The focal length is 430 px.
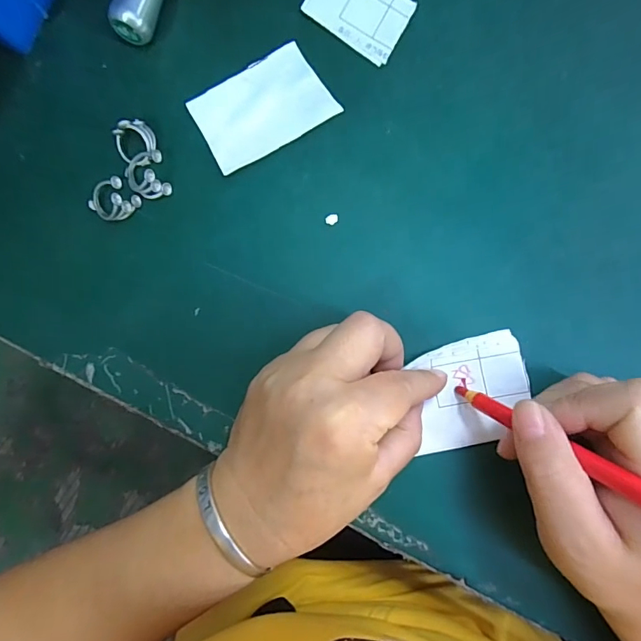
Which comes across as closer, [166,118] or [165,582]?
[165,582]

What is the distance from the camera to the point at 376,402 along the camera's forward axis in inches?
7.11

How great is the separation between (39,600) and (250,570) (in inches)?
3.65

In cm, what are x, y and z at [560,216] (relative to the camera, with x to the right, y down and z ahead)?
(13.2, -5.7, 24.0)

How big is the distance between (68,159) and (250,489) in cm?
20.2

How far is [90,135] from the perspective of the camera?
241mm

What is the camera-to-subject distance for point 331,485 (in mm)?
174

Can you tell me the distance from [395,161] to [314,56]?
0.076 meters

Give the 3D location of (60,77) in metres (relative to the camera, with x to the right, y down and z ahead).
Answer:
(-0.147, -0.137, 0.245)

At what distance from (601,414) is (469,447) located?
0.075m

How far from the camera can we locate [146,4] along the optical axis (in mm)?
228

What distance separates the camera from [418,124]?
0.244 metres

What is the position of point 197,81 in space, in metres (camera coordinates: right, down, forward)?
(-0.069, -0.135, 0.245)

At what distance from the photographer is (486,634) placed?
11.00 inches

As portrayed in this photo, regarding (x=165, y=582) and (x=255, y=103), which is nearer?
(x=165, y=582)

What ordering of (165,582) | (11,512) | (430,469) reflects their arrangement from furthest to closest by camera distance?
1. (11,512)
2. (430,469)
3. (165,582)

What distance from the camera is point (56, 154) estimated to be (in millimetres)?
240

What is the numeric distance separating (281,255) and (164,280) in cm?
6.6

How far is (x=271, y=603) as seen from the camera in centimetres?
29.3

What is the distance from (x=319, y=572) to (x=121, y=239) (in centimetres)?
27.3

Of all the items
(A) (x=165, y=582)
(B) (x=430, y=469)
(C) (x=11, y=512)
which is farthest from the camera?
(C) (x=11, y=512)

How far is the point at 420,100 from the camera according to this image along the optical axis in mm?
245
